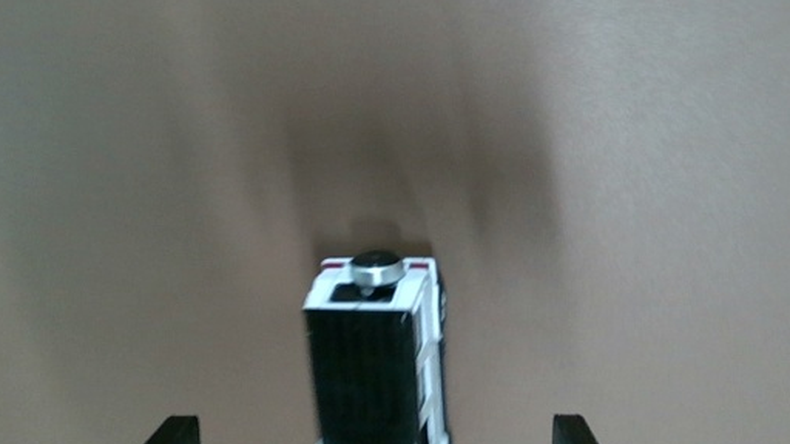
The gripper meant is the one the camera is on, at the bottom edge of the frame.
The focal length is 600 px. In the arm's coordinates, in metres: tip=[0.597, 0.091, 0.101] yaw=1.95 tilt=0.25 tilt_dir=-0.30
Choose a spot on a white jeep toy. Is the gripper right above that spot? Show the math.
White jeep toy: pixel (374, 306)
Spot straight below the gripper: (414, 320)
Gap right in the image: about -0.015 m
Gap up in the image: about 0.006 m
Image right, in the arm's axes = (cos(yaw), sin(yaw)) = (cos(1.95), sin(1.95)) = (-0.370, 0.929)
Image up, in the arm's axes = (-sin(yaw), cos(yaw)) = (-0.929, -0.370)
Move = gap right * image right + gap up * image up = -0.015 * (-0.370, 0.929) + 0.006 * (-0.929, -0.370) = (0.000, -0.016) m
New position = tip + move = (0.597, 0.091) + (0.000, -0.016) = (0.597, 0.075) m
Distance to move = sqrt(0.000^2 + (-0.016)^2) = 0.016 m
Lined up (within 0.02 m)? 0.016 < 0.02, so yes
